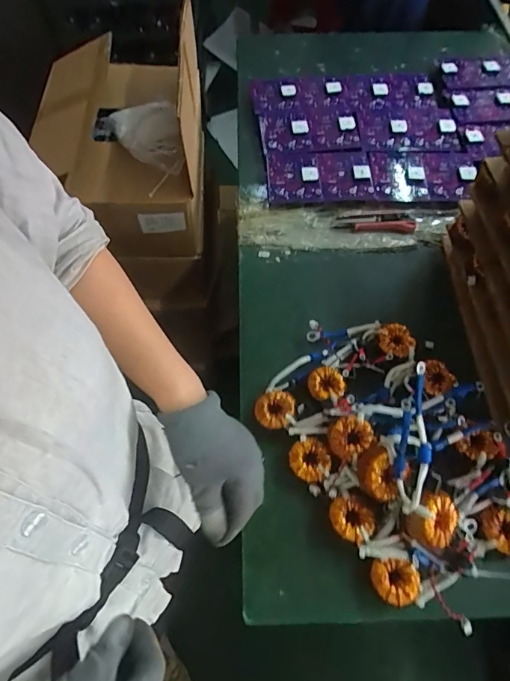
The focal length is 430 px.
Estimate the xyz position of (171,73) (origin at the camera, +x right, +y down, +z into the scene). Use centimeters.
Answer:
(-19.2, -61.4, 99.2)

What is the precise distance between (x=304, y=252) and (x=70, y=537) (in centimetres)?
62.4

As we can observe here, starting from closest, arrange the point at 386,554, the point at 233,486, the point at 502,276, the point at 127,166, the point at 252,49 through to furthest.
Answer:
the point at 233,486 < the point at 386,554 < the point at 502,276 < the point at 127,166 < the point at 252,49

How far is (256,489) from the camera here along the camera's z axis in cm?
39.2

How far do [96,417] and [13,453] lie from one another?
0.053 meters

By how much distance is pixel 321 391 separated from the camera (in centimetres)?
62.4

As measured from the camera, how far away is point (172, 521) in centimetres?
44.2

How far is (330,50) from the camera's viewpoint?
107.0cm

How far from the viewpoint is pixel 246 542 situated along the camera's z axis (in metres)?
0.566

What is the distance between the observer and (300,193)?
82.2 centimetres

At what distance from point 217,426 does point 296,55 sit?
1.087m

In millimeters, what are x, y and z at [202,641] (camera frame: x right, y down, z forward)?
(-142, 811, 1161)

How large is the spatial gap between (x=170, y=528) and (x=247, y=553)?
16.0 centimetres

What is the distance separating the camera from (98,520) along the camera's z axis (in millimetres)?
309

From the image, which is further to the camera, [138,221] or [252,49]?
[252,49]

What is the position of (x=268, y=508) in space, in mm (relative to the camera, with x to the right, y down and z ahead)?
(18, 227, 582)

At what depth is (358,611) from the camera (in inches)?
20.58

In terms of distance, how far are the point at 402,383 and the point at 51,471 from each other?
519 millimetres

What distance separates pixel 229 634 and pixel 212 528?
1.018m

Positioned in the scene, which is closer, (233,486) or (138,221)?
(233,486)

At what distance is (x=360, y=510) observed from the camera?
0.545 m

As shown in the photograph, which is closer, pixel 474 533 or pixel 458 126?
pixel 474 533

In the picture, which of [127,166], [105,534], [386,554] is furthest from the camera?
[127,166]
